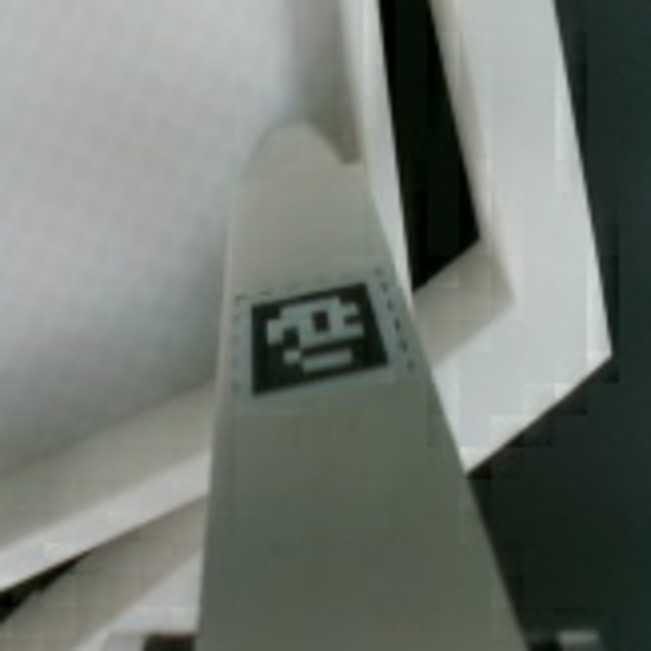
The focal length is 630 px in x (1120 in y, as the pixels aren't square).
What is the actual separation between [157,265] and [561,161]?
0.107 meters

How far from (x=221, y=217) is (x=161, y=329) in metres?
0.025

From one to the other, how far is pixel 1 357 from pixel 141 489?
4.9cm

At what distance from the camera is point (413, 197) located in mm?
178

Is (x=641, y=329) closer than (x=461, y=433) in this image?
No

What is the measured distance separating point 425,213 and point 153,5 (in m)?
0.080

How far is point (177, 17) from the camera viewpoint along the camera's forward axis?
0.536 feet

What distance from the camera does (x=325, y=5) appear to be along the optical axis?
0.166 meters

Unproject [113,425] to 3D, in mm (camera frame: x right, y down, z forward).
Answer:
(-62, 16, 183)

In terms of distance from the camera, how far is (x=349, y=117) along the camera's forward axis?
0.166 metres

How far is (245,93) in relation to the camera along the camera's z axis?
0.169 m

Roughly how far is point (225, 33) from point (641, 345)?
0.443 feet

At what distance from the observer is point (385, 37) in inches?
6.66

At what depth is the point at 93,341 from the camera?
0.584 feet

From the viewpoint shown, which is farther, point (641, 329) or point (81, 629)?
point (641, 329)

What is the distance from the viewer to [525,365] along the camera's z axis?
16.4 cm

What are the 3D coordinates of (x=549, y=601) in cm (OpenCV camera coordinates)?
(7.5, 5.2, 21.4)

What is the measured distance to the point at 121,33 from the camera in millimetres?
163

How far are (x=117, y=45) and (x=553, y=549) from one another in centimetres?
16.0

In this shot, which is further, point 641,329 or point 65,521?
point 641,329

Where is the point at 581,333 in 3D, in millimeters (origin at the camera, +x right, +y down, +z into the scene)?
(65, 1, 164)
